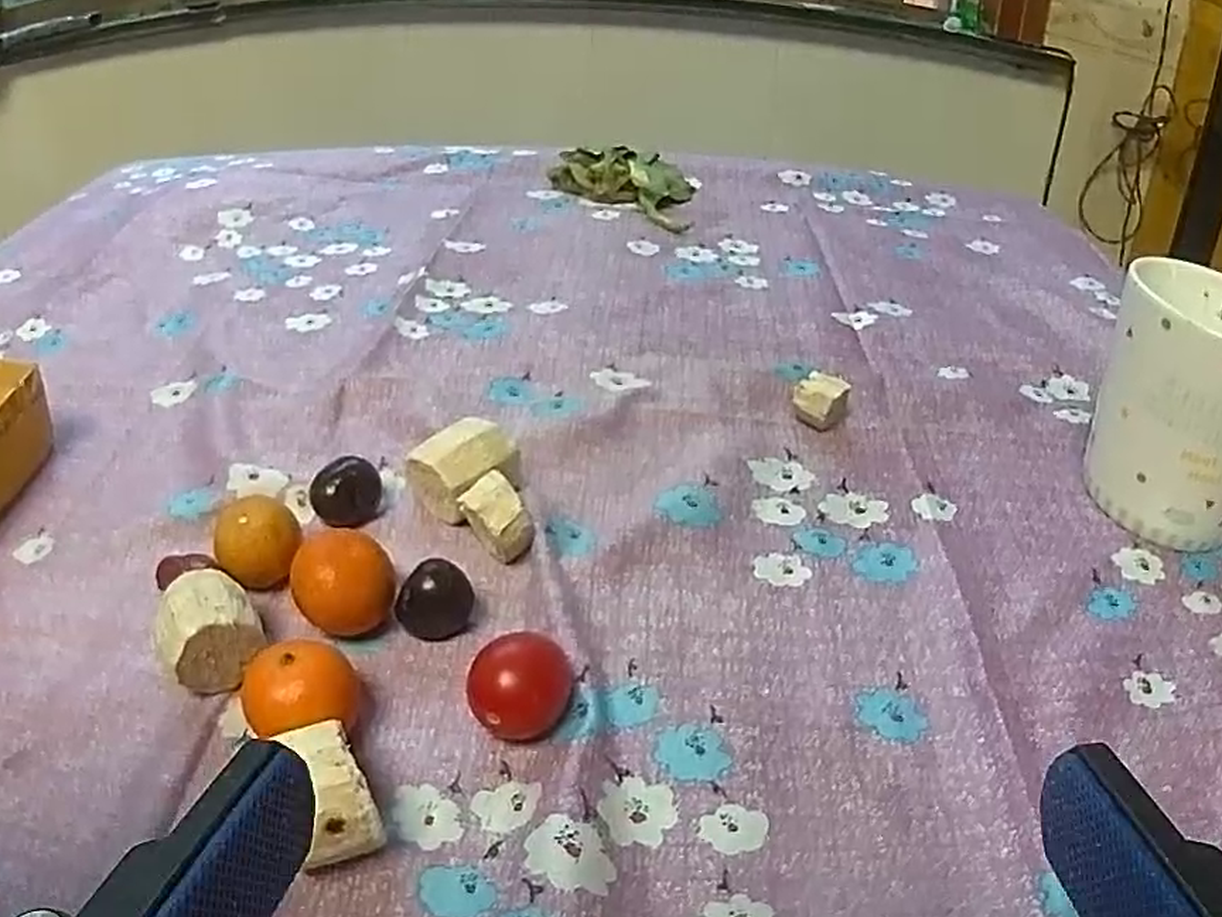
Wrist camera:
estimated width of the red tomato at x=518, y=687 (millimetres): 31
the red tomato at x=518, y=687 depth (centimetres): 23
